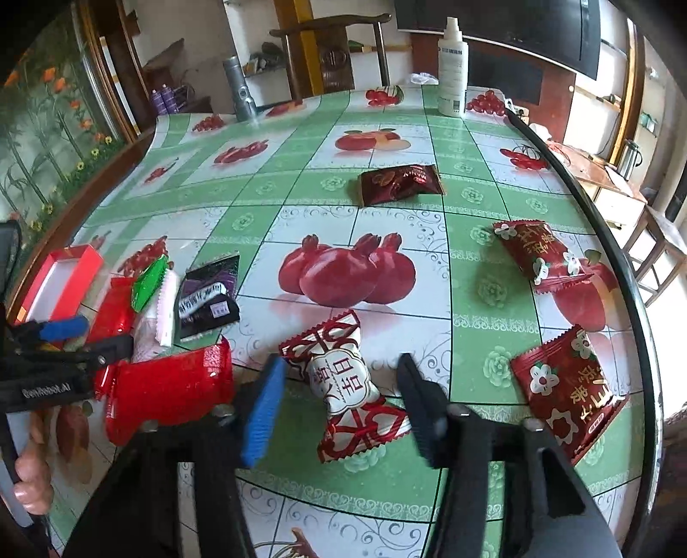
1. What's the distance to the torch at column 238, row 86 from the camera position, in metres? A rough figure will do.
0.38 metres
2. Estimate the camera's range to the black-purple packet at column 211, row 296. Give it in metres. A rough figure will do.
0.15 metres
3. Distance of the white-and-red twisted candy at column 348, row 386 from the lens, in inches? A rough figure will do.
4 inches
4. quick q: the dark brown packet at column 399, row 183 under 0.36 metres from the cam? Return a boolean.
True
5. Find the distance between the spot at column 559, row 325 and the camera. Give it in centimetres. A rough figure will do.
12 centimetres
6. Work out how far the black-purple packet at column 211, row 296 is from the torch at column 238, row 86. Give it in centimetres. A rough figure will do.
49 centimetres
